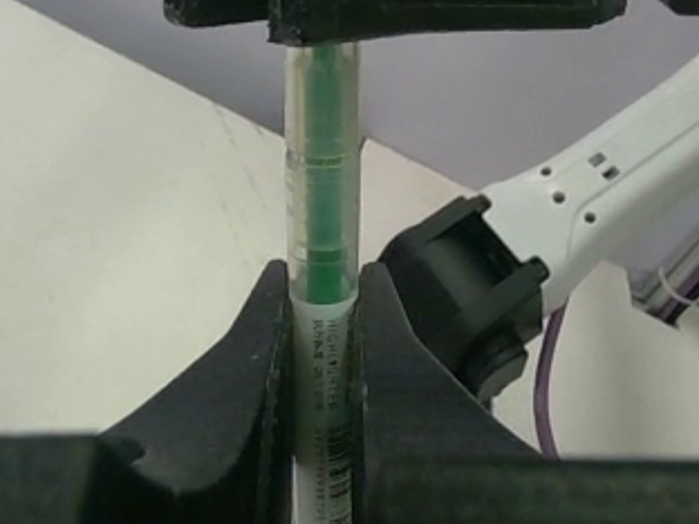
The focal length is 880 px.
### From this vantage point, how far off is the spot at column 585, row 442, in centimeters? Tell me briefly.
Measured from the camera, the spot at column 585, row 442 is 60.8 cm away.

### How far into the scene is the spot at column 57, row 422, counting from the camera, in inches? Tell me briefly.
The spot at column 57, row 422 sits 17.3 in from the camera.

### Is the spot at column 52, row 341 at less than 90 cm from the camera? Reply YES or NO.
YES

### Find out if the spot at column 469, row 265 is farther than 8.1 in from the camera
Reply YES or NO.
YES

